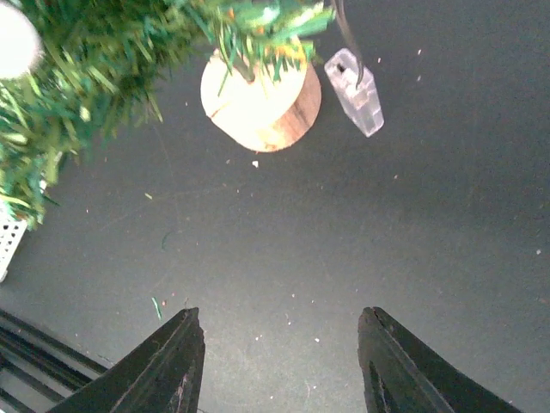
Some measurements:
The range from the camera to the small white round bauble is 73 mm.
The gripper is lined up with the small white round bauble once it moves 58 mm to the left and 73 mm up.
